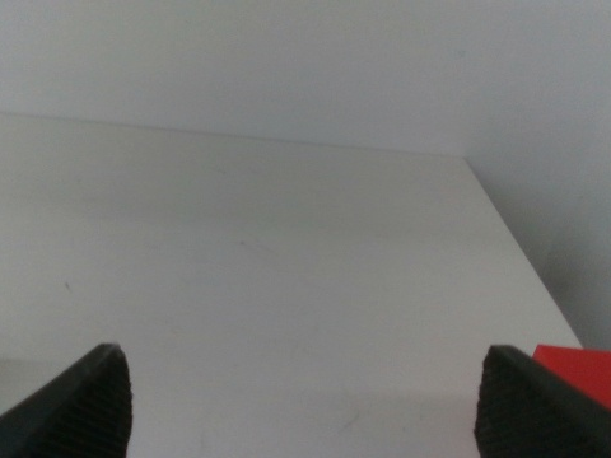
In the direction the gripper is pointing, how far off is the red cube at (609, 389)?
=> 133 millimeters
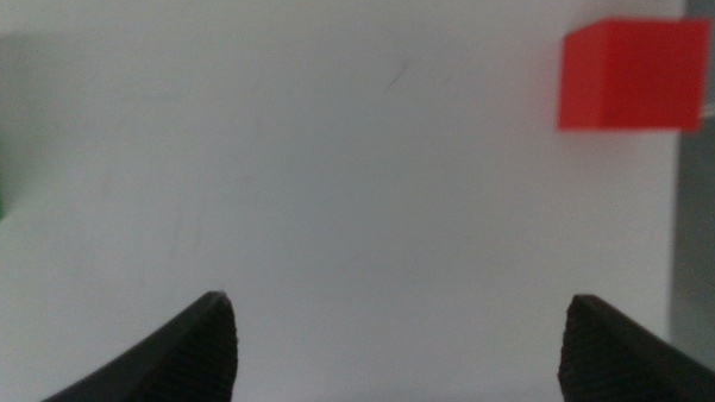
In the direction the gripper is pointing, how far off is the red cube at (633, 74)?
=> 155 millimeters
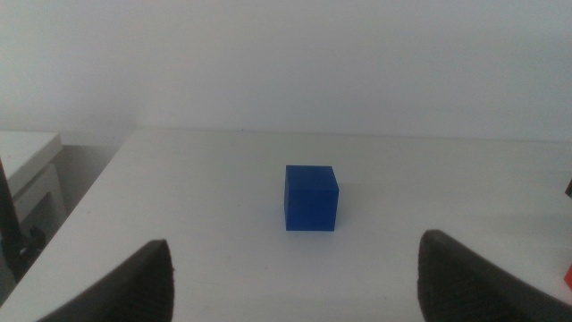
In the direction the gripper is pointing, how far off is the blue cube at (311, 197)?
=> 251 millimeters
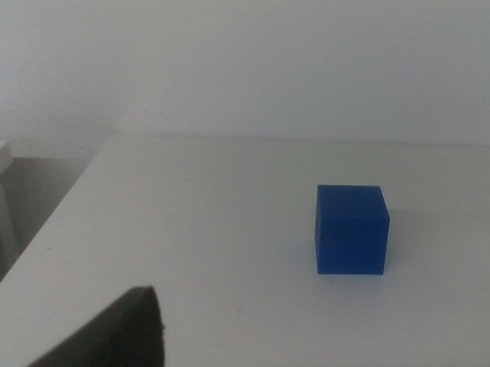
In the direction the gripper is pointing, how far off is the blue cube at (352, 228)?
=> 251 millimeters
